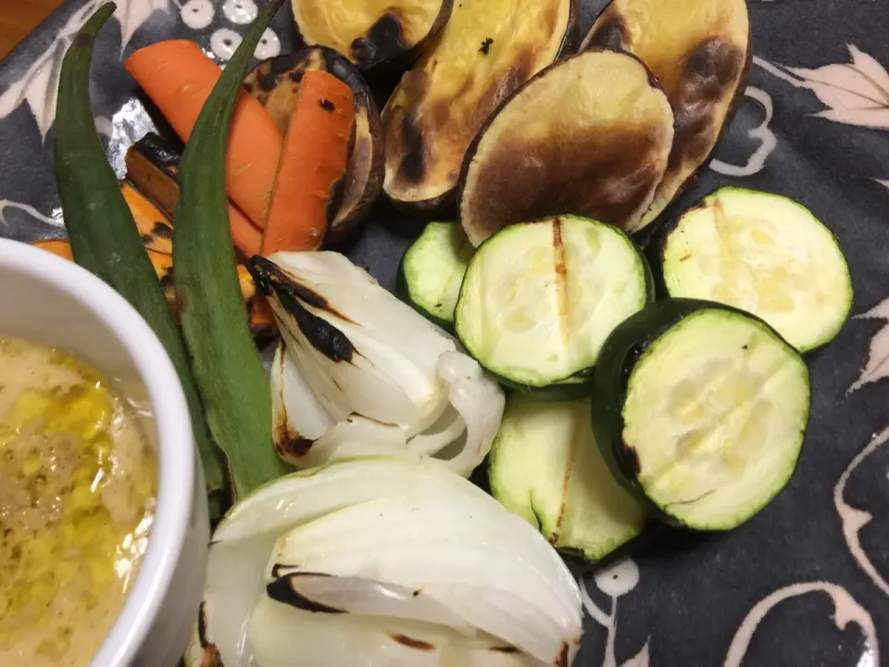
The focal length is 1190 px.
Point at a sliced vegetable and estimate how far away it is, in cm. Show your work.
Position in the image: (367, 371)
Endpoints: (250, 267), (483, 458)
Span in pixels = sqrt((483 - 250)^2 + (458 - 267)^2) = 301 px
True span: about 6.6 cm
Depth = focal length * true span / span in pixels = 1190 * 6.6 / 301 = 26.1 cm
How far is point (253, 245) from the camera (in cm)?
29.5
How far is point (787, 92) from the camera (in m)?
0.293
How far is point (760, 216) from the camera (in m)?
0.273
